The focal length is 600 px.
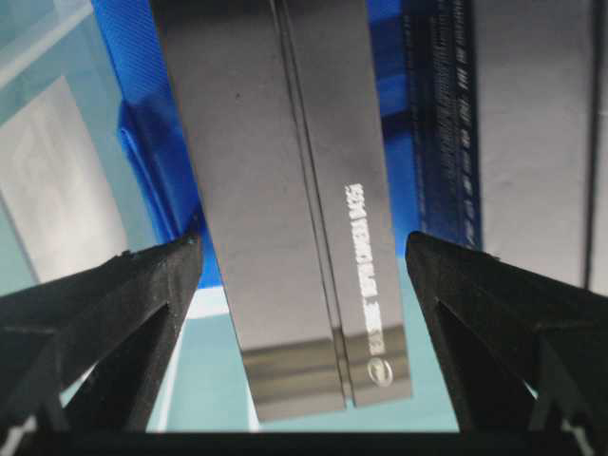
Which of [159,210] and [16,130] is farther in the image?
[159,210]

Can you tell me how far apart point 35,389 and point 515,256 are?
14.7 centimetres

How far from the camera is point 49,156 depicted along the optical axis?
0.550ft

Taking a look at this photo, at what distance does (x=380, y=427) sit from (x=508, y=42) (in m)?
0.267

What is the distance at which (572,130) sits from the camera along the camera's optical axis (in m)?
0.172

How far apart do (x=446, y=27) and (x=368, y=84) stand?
4.2cm

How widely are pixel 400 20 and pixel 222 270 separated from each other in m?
0.124

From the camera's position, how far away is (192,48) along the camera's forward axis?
153mm

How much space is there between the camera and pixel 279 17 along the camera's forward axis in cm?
15.1

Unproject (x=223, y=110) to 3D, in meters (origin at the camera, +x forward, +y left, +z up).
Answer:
(0.160, 0.019, 0.030)

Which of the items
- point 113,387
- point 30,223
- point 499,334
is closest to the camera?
point 499,334

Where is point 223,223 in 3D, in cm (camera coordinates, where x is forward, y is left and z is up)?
(17.5, 2.0, 0.0)

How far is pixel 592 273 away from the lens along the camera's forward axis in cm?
19.2

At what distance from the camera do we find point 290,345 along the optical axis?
0.642 ft

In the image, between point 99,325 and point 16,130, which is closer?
point 99,325

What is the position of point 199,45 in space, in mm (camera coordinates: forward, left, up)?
(152, 24, 45)

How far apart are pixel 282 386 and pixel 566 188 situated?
11.0 centimetres

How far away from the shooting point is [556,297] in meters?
0.103

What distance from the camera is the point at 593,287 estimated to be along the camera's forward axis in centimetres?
19.5

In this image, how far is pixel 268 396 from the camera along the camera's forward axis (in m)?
0.205

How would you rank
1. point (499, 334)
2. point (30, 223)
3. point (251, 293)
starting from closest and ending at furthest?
point (499, 334), point (30, 223), point (251, 293)

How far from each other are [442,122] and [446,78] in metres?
0.018
